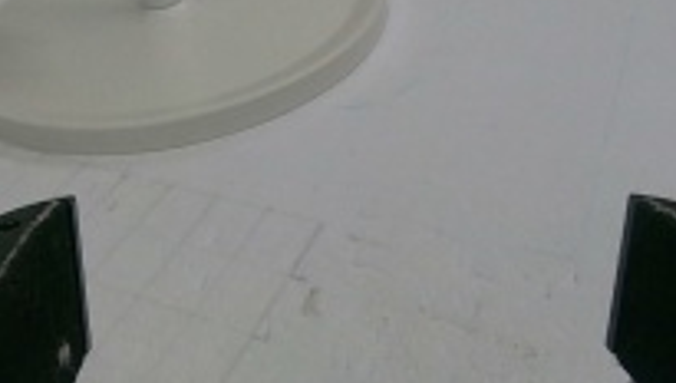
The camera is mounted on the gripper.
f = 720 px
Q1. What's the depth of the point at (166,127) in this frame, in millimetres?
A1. roughly 261mm

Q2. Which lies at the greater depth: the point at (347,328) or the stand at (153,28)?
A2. the stand at (153,28)

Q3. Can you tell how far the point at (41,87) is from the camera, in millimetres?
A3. roughly 285mm

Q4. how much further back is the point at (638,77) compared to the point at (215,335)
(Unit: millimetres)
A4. roughly 84mm

